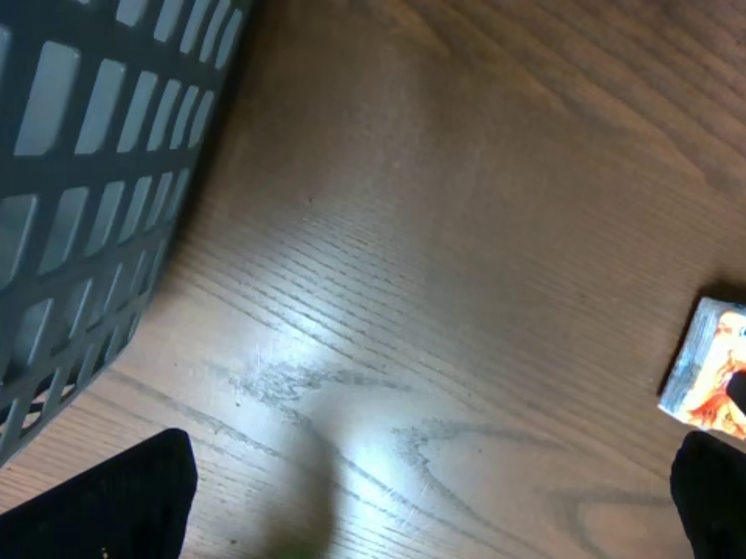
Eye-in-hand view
The gripper tips — how far from the small packet at (740, 340) (meters)? Round it. 0.26 m
